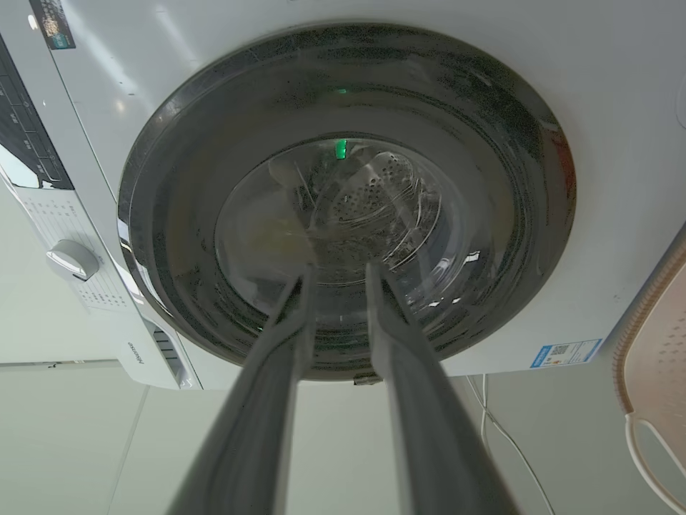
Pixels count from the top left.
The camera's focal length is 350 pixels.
How much distance separates the camera from point column 562, row 199 in centimeters? No need to be exact.
about 37 centimetres
what's the real distance point column 324, row 208 to point column 433, row 229
Answer in centimeters. No need to be exact.
about 14 centimetres
How much further from the lens than point column 505, row 199 is point column 324, row 208 in centimeters? No need to be exact.
about 6 centimetres
